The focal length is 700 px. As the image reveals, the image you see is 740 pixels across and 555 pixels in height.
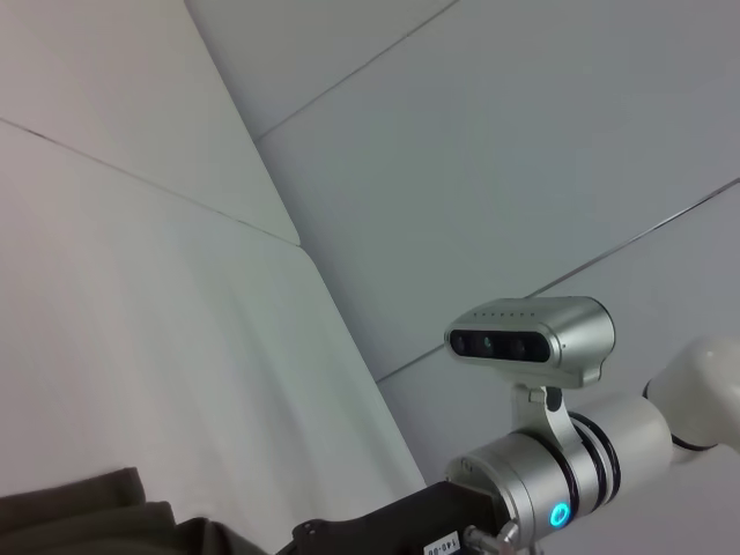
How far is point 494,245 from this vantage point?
0.874 metres

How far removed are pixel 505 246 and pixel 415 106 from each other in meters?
0.222

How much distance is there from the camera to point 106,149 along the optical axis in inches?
22.60

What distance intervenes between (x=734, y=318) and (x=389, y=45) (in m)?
0.542

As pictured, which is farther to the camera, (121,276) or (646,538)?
(646,538)

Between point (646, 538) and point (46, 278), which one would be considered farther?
point (646, 538)

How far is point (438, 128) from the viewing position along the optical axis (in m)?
0.912

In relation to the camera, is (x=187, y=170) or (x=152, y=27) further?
(x=152, y=27)

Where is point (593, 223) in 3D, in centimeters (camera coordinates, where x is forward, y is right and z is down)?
(83.7, 27.4, -6.9)

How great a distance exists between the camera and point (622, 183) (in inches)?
32.69

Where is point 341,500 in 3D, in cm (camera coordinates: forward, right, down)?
(60.8, -1.8, 18.8)

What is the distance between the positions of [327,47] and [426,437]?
54.1 centimetres

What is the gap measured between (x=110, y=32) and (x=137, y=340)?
0.407m

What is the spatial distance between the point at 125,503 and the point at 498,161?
650 millimetres

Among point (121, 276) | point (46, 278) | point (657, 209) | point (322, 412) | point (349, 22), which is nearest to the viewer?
point (46, 278)

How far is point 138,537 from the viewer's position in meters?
0.340

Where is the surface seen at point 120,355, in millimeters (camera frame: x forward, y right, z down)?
(438, -149, 46)

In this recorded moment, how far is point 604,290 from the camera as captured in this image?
2.716ft

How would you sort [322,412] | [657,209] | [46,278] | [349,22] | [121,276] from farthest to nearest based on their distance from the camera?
[349,22], [657,209], [322,412], [121,276], [46,278]

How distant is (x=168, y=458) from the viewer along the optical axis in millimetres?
423

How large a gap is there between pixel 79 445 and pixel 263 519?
16.0cm

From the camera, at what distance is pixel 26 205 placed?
43.6 centimetres

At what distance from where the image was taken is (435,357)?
88.7 centimetres
